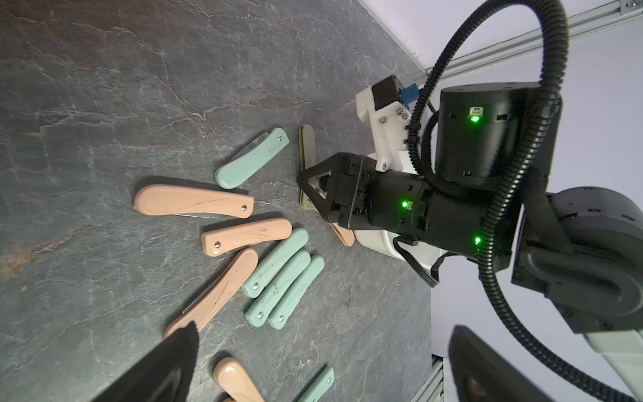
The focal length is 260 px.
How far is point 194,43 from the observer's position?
0.226 metres

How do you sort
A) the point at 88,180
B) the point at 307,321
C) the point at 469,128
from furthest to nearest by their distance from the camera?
the point at 307,321 > the point at 88,180 > the point at 469,128

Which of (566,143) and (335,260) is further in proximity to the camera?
(566,143)

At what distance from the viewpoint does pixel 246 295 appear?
0.259 meters

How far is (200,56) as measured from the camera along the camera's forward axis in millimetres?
230

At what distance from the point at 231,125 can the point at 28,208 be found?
0.153 m

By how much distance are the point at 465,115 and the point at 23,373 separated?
293 millimetres

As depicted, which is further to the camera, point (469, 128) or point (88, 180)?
point (88, 180)

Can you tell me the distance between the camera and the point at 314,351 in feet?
1.098

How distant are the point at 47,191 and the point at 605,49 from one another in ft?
2.854

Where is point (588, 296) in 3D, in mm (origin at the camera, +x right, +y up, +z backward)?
(129, -43, -130)

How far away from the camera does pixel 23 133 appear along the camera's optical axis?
0.149 m

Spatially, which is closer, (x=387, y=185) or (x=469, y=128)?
(x=469, y=128)

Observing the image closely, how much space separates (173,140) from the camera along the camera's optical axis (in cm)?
21.1

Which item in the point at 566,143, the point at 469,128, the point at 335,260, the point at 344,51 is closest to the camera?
the point at 469,128

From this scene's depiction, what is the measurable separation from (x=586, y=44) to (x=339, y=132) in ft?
1.900

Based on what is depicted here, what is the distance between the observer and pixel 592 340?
0.149 metres

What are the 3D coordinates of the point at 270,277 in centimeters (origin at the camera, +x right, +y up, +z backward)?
(-5.4, -7.5, -27.3)

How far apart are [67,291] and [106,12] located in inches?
7.18

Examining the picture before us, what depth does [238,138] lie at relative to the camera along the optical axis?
25.7cm

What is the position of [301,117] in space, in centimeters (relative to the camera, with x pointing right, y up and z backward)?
(-2.5, 9.9, -32.6)

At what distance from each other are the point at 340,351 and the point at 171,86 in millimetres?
367

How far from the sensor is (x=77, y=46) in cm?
16.7
